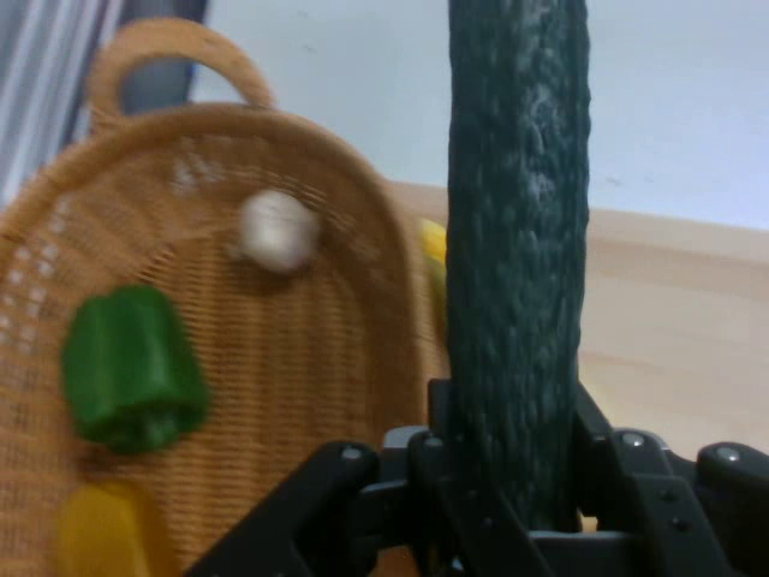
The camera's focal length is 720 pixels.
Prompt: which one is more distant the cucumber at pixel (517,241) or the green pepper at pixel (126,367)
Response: The green pepper is farther.

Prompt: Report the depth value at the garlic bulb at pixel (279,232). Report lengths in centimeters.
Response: It's 41.8 centimeters away.

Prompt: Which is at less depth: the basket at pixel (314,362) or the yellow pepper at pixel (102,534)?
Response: The yellow pepper is the nearer one.

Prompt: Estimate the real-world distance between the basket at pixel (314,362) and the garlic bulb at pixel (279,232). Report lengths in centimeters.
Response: Roughly 7.8 centimeters.

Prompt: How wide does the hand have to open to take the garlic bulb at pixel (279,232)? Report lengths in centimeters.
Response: It measures about 4.8 centimeters.

